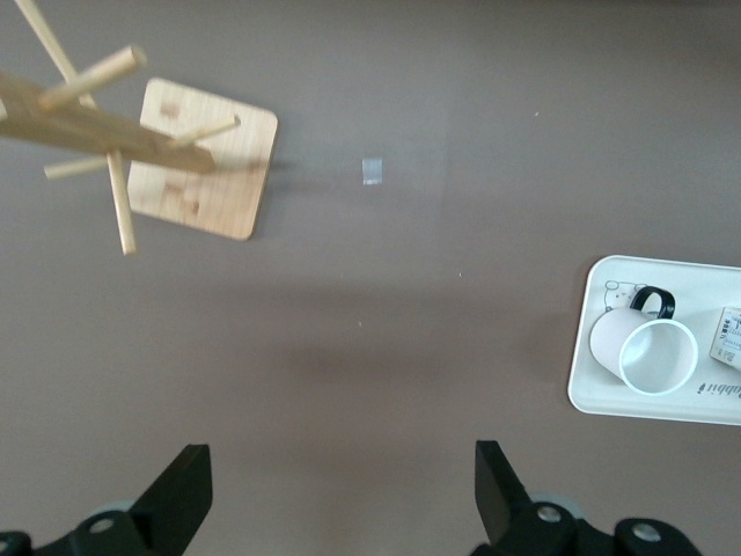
**Question:** Which of the cup or the wooden block seen at (x=217, y=202) leaves more empty space between itself and the bottom of the image?
**Answer:** the wooden block

**Question:** To crop the wooden block seen at (x=217, y=202) out of this picture while leaving the cup in, which edge, right or left, should the crop come from?
**Answer:** left

**Question:** An arm moving in from the image's right side grabs the first object it reaches horizontally. Which is it, the cup or the wooden block seen at (x=217, y=202)?
**Answer:** the cup

